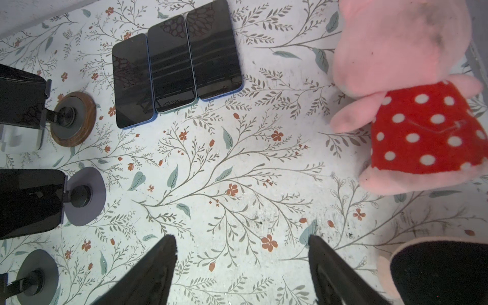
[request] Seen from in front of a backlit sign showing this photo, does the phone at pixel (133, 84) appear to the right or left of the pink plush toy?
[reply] left
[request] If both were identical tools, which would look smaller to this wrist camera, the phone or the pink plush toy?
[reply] the phone
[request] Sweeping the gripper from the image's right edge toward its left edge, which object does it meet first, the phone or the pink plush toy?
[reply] the pink plush toy
